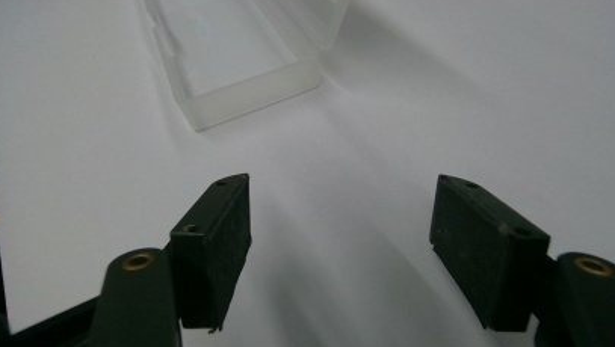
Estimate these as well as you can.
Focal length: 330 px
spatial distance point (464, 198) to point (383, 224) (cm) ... 4.8
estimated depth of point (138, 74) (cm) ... 19.3
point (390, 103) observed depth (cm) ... 16.2
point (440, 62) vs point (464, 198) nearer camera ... point (464, 198)
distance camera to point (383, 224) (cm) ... 12.5
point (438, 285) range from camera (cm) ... 11.1
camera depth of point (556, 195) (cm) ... 12.7
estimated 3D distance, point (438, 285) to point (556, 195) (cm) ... 6.3
